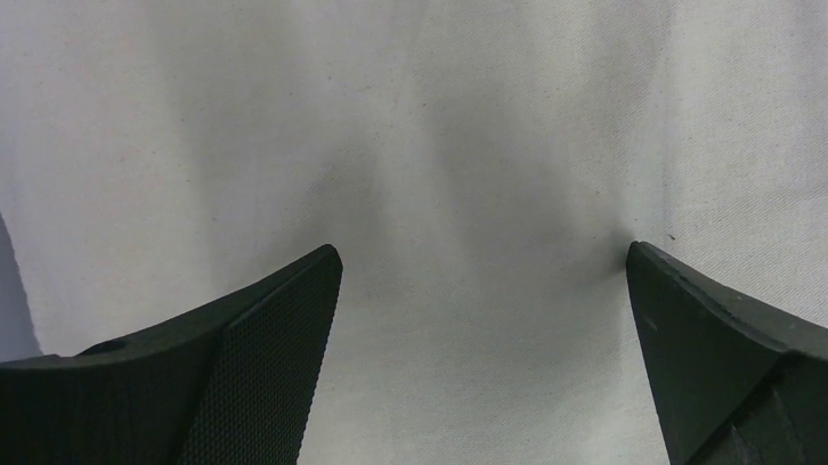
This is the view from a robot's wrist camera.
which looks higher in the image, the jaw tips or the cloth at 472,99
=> The cloth at 472,99 is higher in the image.
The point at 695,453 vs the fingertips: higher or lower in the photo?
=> In the photo, the point at 695,453 appears lower than the fingertips.
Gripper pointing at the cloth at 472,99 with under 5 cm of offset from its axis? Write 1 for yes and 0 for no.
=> 1
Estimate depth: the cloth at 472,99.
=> Estimated at 15 cm.
